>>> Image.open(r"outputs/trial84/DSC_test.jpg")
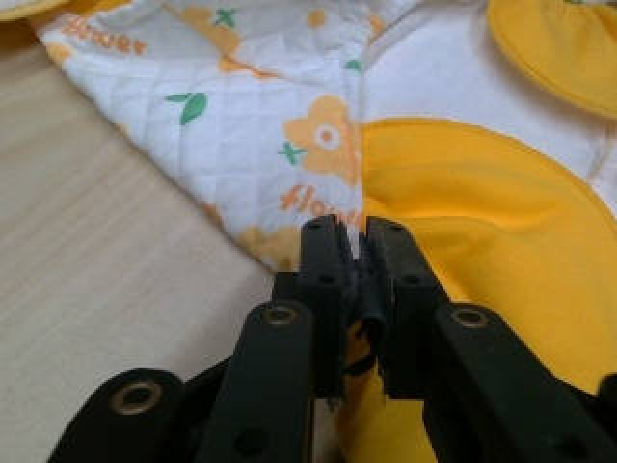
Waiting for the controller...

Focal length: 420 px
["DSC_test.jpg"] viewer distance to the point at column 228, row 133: 0.122 m
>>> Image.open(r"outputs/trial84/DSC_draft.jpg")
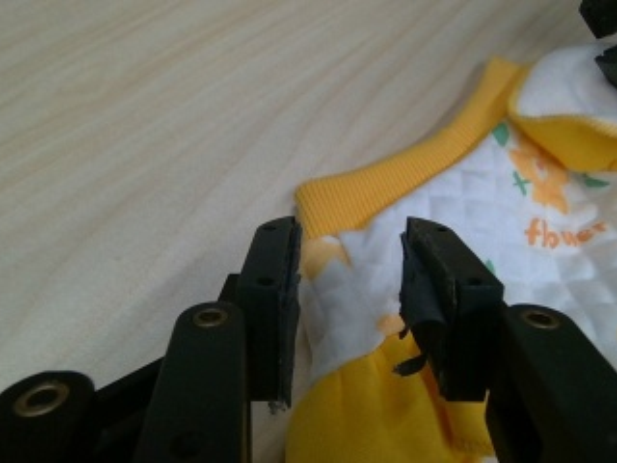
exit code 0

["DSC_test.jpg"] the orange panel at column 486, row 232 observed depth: 0.102 m
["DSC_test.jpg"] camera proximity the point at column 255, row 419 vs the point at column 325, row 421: the point at column 255, row 419
